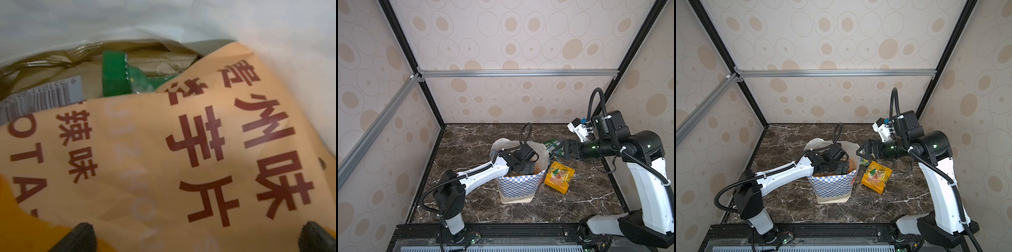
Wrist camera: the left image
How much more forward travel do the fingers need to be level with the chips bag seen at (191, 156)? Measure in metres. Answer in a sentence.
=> The forward distance from the fingertips along the gripper's pointing direction to the chips bag seen at (191, 156) is 0.023 metres.
